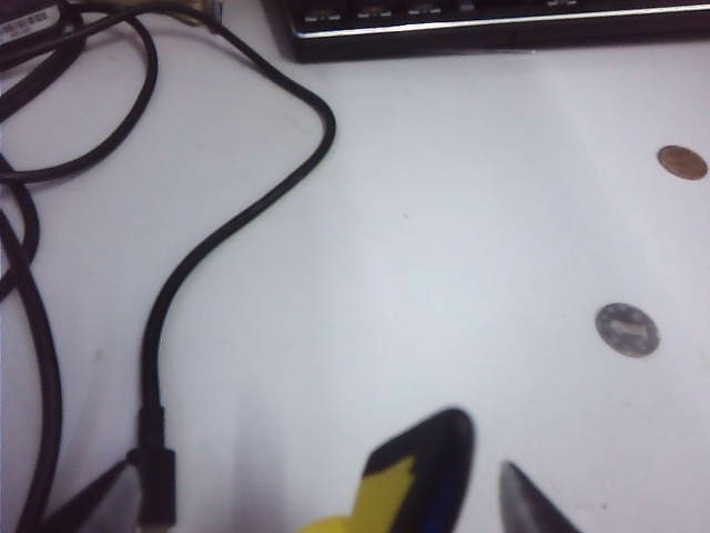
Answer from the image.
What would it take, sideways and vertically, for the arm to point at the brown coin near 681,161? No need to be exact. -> Roughly 141 mm right and 15 mm up.
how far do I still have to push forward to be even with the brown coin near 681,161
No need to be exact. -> Roughly 144 mm.
